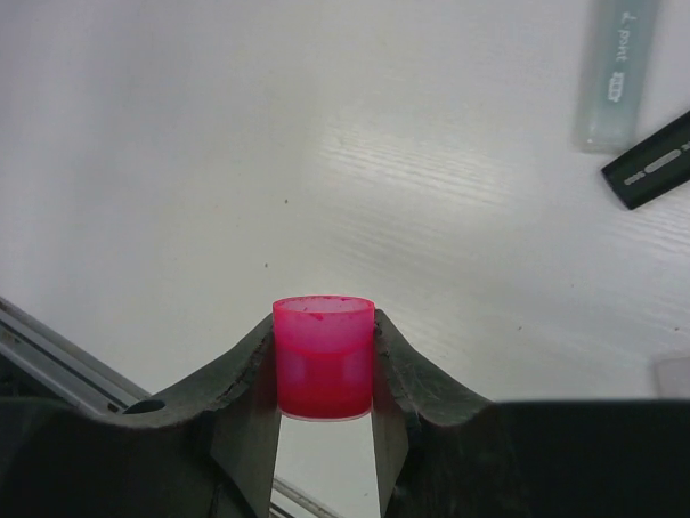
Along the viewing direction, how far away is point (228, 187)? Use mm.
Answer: About 314 millimetres.
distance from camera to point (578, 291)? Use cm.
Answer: 22.4 centimetres, roughly.
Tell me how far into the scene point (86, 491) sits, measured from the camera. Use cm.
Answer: Looks like 3.0 centimetres.
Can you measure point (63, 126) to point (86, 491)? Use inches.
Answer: approx 17.5 inches
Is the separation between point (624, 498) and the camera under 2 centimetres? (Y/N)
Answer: N
